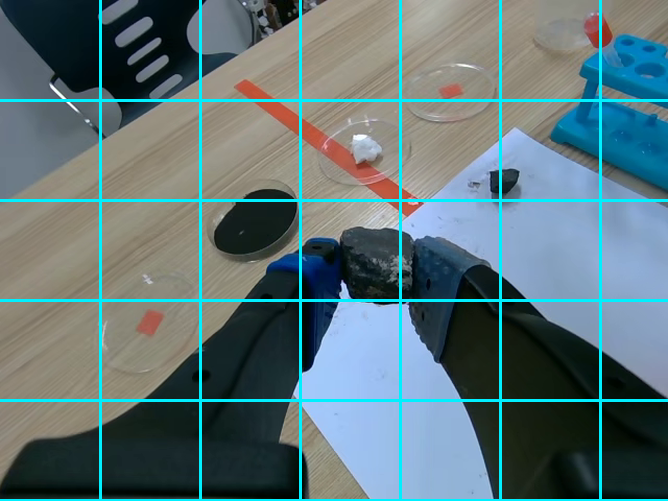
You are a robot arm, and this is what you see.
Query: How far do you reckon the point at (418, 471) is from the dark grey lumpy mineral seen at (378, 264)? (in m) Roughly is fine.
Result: 0.16 metres.
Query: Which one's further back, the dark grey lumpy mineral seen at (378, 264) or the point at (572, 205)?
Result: The point at (572, 205).
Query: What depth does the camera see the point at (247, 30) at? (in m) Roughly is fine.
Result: 1.78 metres.
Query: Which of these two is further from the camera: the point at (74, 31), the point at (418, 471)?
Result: The point at (74, 31).
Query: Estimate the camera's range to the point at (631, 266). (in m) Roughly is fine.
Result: 0.28 metres.
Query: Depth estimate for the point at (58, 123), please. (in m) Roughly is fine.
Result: 1.04 metres.
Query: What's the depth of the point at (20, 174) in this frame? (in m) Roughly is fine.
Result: 1.02 metres.
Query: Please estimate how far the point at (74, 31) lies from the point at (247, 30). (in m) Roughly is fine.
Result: 1.07 metres.
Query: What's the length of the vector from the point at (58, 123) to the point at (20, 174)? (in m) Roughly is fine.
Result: 0.16 metres.
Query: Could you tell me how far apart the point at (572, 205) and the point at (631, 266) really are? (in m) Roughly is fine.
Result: 0.06 metres.
